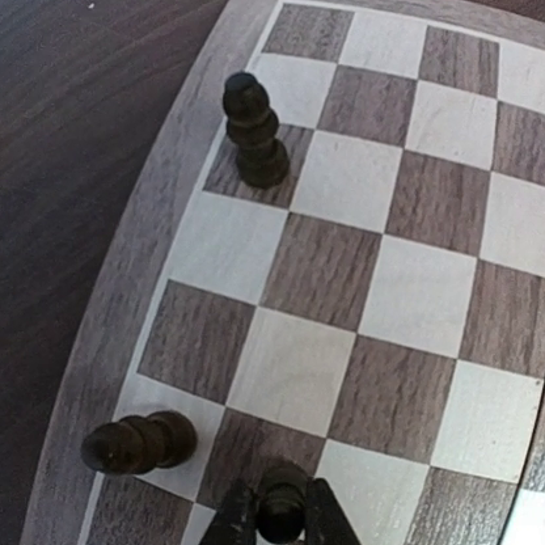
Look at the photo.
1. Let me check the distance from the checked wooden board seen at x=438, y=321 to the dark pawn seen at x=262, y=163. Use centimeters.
The distance is about 6.8 centimeters.
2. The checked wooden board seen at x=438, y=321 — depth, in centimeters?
Roughly 11.9 centimeters.
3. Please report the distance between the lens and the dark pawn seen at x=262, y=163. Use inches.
Maybe 5.0 inches.
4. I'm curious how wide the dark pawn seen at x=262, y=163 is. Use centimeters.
Around 1.4 centimeters, I'd say.
